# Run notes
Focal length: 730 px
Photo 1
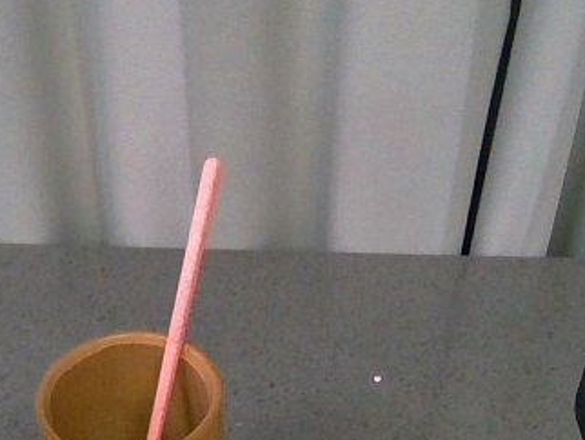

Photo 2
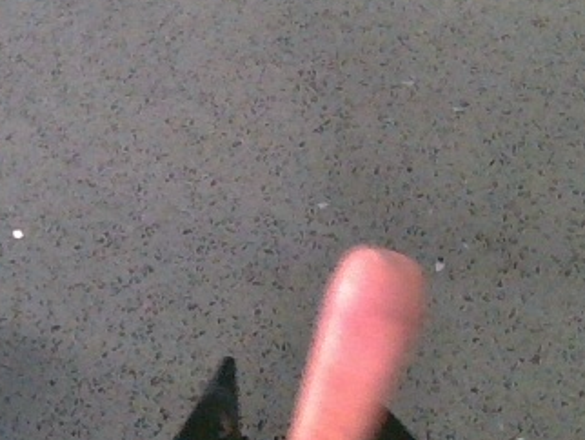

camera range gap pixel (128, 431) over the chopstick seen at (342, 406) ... 7.9 in.
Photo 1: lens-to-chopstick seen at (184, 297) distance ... 12.9 in.
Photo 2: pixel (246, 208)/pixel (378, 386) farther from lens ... Pixel (246, 208).
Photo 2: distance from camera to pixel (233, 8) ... 14.7 in.
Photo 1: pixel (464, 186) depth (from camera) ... 25.1 in.
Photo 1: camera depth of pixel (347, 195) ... 25.1 in.
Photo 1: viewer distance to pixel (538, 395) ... 20.2 in.
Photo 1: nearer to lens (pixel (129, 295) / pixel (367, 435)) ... Pixel (367, 435).
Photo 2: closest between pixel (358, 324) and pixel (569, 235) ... Pixel (358, 324).
